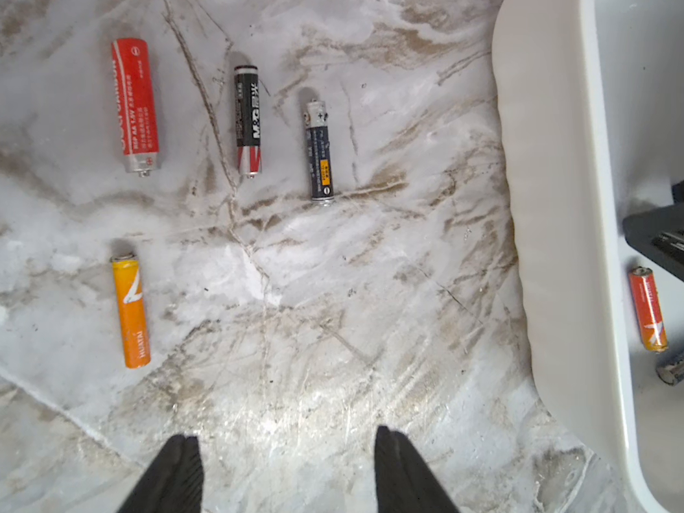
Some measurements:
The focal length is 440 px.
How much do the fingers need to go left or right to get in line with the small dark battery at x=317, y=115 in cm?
1.2 centimeters right

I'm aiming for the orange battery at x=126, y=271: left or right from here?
Left

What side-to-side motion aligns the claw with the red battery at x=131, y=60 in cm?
6.1 centimeters left

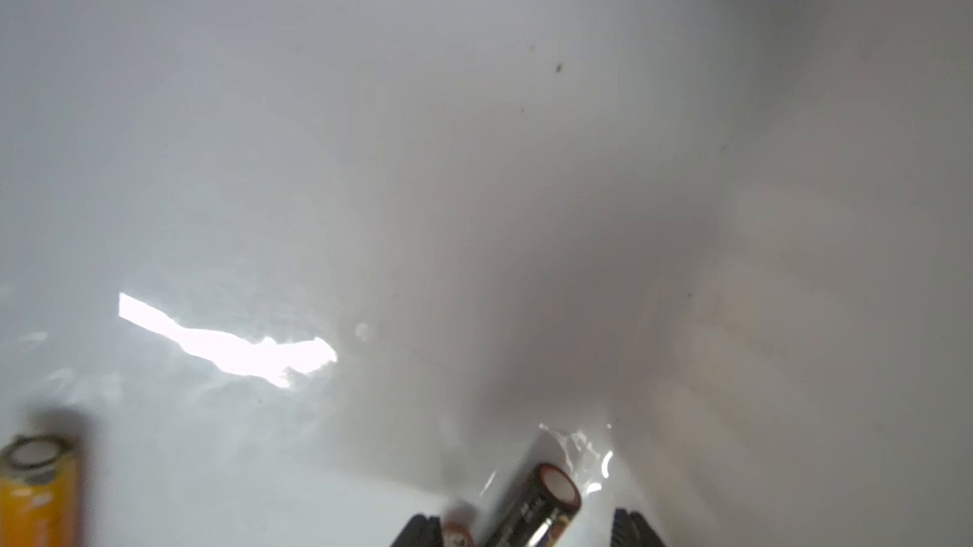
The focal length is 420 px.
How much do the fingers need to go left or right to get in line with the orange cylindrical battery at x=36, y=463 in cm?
9.3 centimeters left

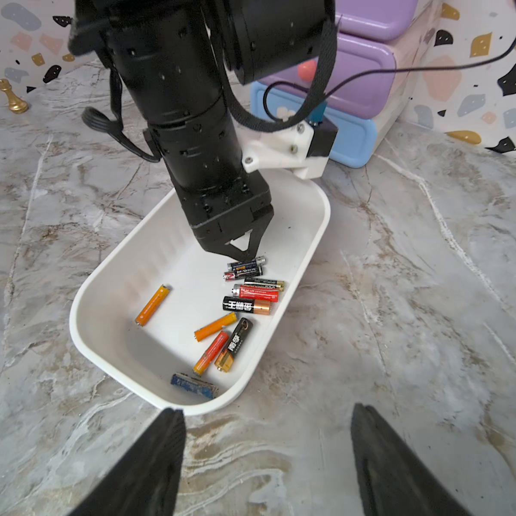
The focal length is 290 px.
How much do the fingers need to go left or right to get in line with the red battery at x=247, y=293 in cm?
2.5 centimeters left

